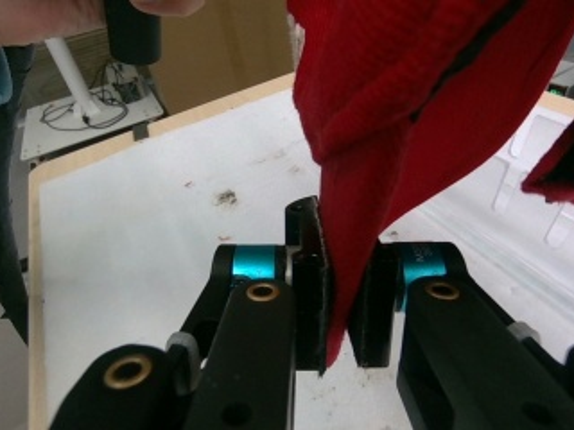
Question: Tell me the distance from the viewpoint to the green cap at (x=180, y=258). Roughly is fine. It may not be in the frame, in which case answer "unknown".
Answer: unknown

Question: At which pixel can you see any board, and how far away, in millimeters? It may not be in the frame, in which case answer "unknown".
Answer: (x=158, y=235), 343 mm

